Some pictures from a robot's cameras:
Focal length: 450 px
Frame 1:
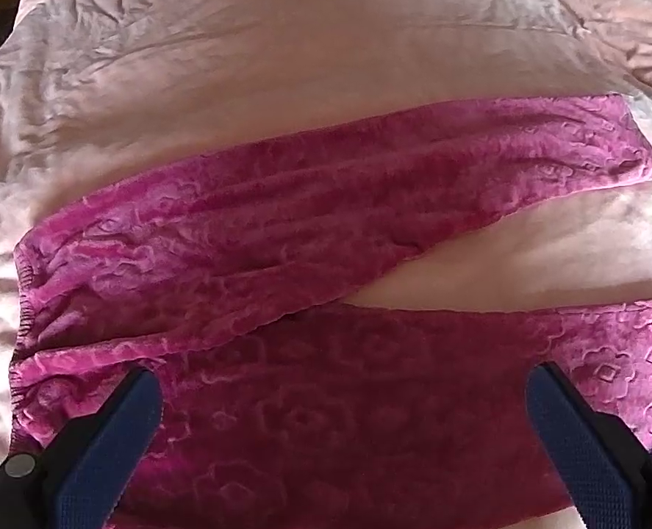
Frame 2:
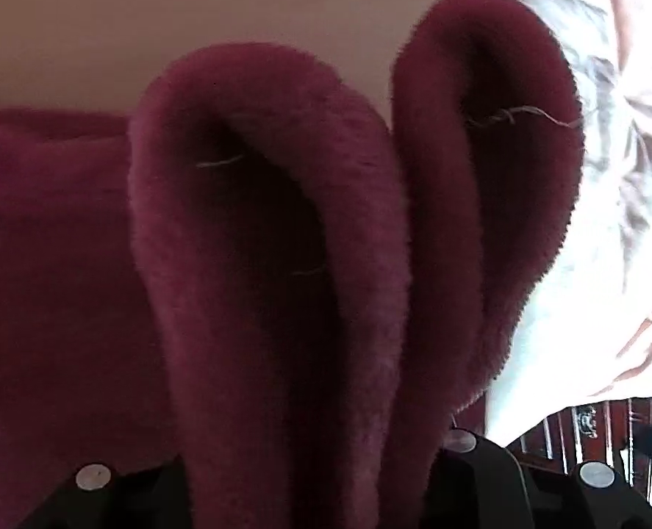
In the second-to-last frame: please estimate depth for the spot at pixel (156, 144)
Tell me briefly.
608 mm.
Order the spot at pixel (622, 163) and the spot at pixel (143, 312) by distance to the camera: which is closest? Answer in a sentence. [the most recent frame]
It's the spot at pixel (143, 312).
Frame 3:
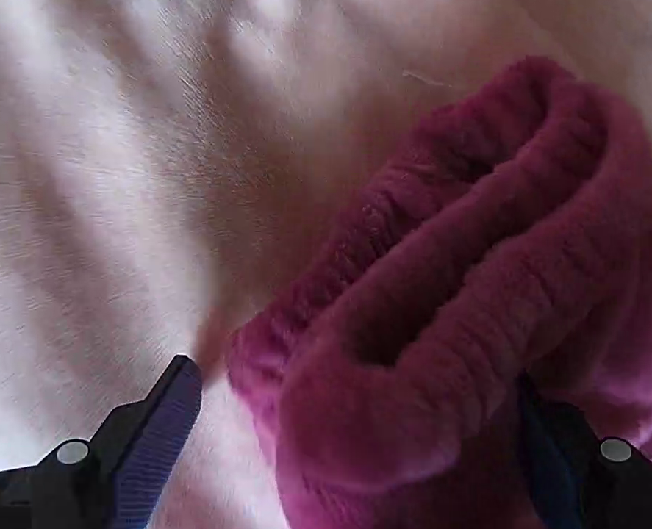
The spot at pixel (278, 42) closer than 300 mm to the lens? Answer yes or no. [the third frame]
yes
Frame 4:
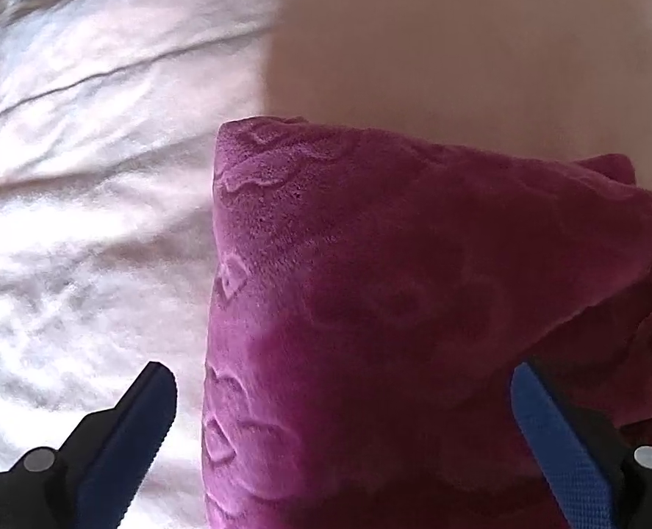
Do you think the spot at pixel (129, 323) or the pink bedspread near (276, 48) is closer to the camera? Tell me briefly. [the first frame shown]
Looks like the spot at pixel (129, 323).
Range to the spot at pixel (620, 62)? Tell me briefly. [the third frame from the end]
Around 476 mm.
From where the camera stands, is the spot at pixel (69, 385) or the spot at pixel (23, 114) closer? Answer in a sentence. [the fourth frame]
The nearer one is the spot at pixel (69, 385).
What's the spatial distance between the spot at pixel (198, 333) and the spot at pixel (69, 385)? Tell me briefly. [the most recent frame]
~113 mm
